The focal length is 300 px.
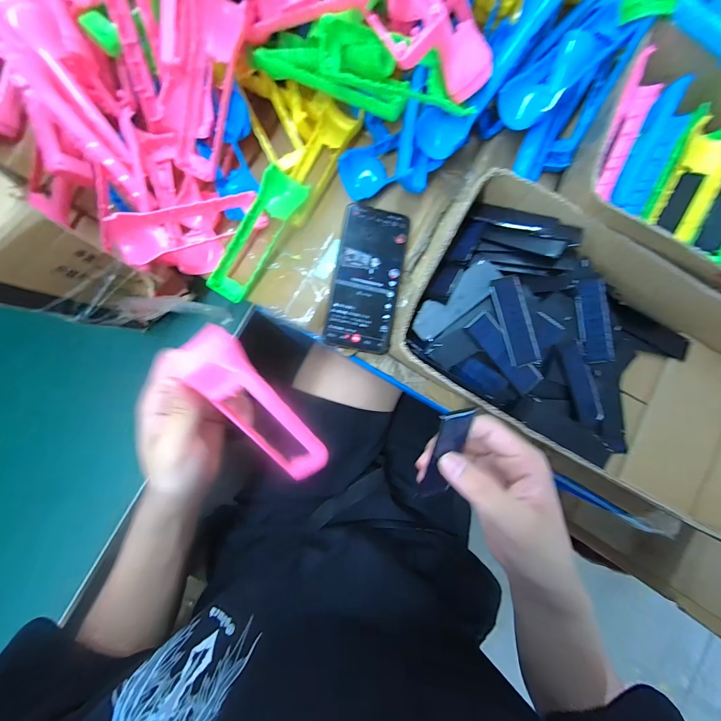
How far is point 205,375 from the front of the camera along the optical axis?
219 millimetres

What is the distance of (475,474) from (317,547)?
216 mm

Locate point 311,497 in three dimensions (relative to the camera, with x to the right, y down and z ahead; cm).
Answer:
(-6.5, 18.3, 40.5)

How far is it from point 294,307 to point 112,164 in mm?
240

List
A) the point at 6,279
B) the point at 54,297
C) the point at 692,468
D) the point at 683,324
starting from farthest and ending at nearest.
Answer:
1. the point at 683,324
2. the point at 692,468
3. the point at 54,297
4. the point at 6,279

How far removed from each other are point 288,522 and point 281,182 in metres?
0.417

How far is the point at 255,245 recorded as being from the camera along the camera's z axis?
374 millimetres

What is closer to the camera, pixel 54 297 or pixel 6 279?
pixel 6 279

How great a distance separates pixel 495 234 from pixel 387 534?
0.380 m

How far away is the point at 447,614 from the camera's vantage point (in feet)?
1.229

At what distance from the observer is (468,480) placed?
0.217 metres

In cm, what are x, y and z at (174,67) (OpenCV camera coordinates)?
(-18.0, -28.4, 29.4)

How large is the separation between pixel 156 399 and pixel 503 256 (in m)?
0.348

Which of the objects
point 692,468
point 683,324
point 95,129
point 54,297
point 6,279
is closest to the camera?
point 6,279

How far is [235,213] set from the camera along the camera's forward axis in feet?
1.191

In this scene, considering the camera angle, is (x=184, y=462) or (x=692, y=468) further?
(x=692, y=468)

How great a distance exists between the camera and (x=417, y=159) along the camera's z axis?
340mm

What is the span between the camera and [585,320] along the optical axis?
13.00 inches

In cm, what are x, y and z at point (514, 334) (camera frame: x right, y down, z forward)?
(15.6, -2.6, 30.8)

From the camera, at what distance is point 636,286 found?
504 mm

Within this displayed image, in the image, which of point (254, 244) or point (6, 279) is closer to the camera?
point (6, 279)

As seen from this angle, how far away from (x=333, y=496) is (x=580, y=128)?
1.743 feet

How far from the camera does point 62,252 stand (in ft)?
0.755
